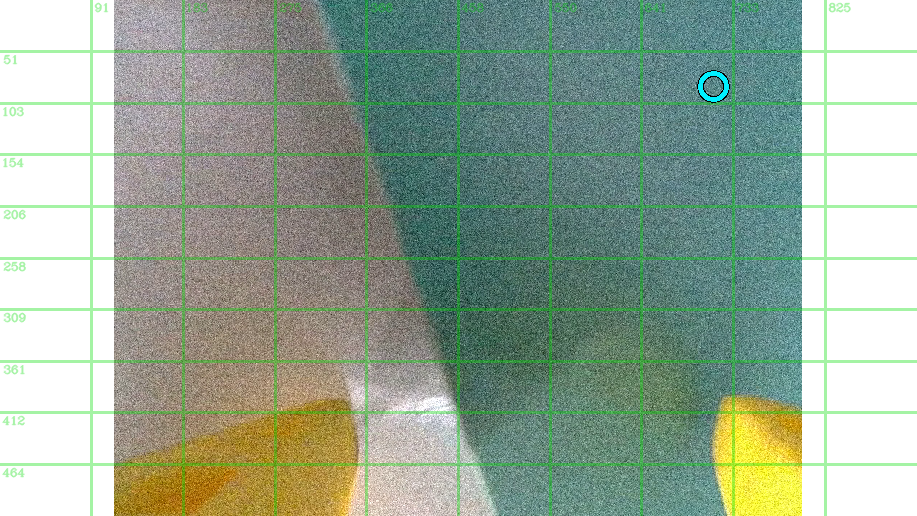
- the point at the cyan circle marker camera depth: 0.10 metres.
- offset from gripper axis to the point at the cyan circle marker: Right: 0.03 metres; up: 0.05 metres.
